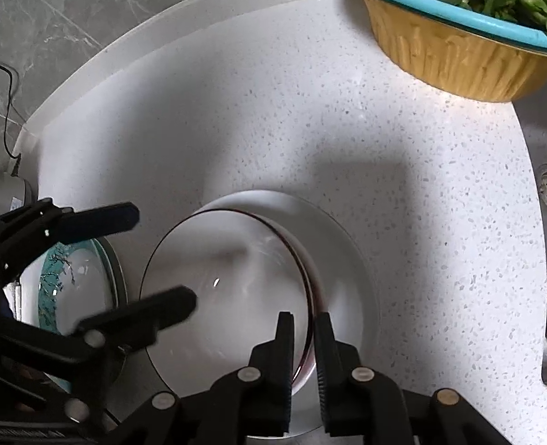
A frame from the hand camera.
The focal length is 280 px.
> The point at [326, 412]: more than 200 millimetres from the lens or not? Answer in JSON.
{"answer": false}
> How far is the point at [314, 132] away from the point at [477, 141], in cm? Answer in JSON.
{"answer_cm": 15.0}
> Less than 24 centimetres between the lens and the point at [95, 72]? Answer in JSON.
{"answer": false}
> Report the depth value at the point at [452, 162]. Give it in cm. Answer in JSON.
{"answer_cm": 19.5}
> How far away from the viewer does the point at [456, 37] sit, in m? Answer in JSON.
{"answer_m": 0.143}
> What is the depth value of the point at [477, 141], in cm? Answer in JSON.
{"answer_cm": 19.0}
